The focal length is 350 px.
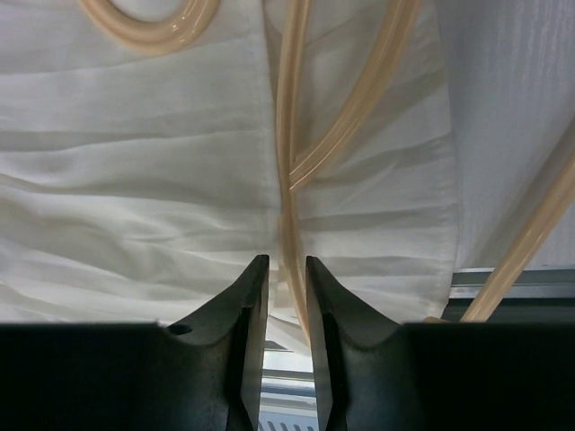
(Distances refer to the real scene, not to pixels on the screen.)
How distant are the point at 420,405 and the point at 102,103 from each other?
0.521 ft

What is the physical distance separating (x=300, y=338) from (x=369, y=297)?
52mm

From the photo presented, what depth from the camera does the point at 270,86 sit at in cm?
13.4

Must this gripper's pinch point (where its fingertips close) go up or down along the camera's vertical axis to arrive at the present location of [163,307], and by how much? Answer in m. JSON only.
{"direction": "down", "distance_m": 0.027}

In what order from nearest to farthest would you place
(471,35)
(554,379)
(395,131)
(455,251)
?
(554,379) < (471,35) < (395,131) < (455,251)

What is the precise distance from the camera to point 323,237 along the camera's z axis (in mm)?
163

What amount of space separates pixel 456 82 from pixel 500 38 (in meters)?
0.017

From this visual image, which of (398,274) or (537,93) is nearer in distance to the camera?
(537,93)

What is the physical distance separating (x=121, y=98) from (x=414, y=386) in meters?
0.151

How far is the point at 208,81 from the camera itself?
0.134m

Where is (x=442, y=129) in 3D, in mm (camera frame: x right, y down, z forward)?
(57, -34, 131)

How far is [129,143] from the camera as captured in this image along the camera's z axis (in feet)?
0.498

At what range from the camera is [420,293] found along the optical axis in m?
0.171

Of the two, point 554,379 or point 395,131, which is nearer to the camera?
point 554,379

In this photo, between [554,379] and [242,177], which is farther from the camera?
[242,177]

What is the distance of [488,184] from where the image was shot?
13.9 centimetres

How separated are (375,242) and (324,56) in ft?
0.267

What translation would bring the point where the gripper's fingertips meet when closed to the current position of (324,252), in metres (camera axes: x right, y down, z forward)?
(0.018, -0.004, 0.018)

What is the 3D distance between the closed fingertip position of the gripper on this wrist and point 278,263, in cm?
2.1

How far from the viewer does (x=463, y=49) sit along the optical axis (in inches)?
4.60

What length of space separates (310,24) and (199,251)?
11.1cm

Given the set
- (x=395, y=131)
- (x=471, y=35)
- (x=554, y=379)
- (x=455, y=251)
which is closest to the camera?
(x=554, y=379)

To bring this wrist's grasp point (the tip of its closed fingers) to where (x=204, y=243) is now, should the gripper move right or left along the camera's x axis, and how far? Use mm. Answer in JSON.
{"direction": "left", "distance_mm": 40}

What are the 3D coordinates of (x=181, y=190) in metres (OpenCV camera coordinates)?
(-0.049, -0.013, 0.157)

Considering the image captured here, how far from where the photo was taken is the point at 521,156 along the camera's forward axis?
0.130 metres

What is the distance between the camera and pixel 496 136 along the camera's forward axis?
0.423 feet

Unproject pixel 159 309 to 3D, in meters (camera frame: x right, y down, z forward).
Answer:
(-0.070, 0.048, 0.186)
